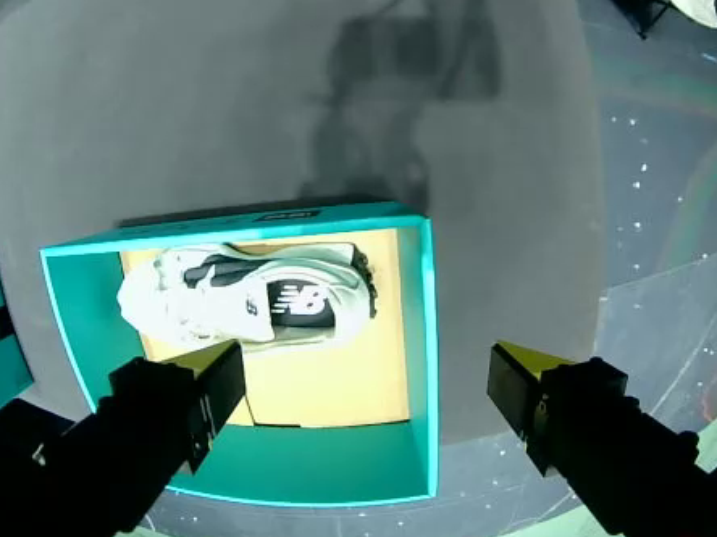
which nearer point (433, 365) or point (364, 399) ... Point (433, 365).
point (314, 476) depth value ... 13.6 in.
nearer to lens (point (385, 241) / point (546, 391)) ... Point (546, 391).
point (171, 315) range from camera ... 11.7 in.
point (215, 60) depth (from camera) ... 12.5 in.
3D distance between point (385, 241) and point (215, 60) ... 11.4 in.
